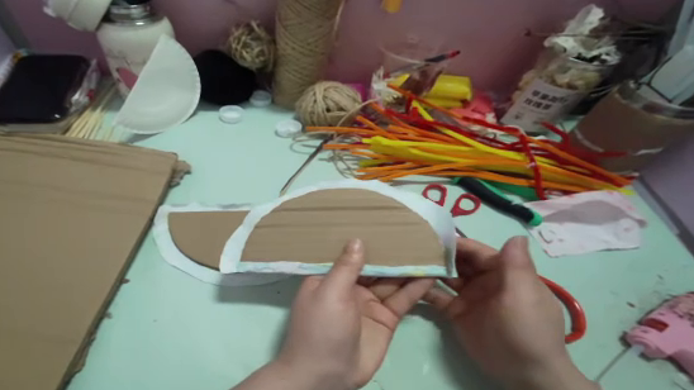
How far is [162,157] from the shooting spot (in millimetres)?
385

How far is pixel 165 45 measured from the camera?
1.385ft

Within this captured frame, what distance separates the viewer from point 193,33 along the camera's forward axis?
461mm

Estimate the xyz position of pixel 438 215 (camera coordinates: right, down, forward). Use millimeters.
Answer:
(65, 21, 305)

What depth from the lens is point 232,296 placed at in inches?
12.60

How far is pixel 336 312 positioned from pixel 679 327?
314 millimetres

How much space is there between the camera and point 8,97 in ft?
1.424

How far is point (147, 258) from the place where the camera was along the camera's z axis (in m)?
0.330

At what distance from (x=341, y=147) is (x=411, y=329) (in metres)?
0.280

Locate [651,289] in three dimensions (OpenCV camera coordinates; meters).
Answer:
(0.289, 0.125, 0.419)

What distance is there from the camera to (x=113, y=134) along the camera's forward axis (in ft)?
1.433

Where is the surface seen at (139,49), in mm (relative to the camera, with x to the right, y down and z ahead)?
(-218, -200, 415)

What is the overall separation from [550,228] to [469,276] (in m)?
0.182

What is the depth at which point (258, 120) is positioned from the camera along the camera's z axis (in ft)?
1.644

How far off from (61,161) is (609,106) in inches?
21.80

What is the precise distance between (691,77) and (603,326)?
304mm

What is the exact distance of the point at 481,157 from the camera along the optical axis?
18.29 inches

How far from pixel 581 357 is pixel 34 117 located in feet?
2.096
